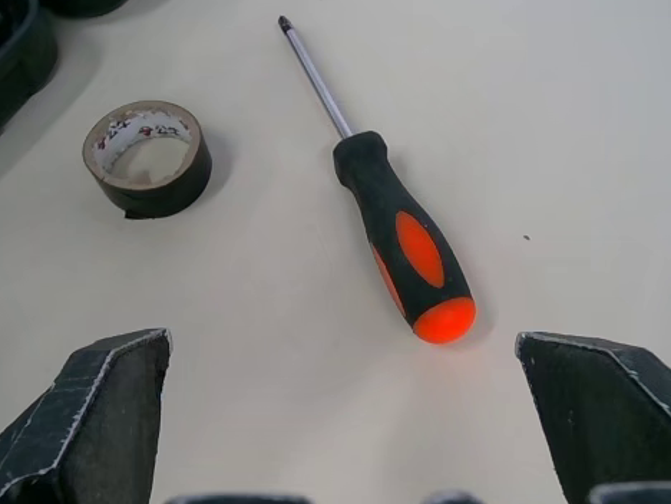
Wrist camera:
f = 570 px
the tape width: 50 mm
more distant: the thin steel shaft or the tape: the thin steel shaft
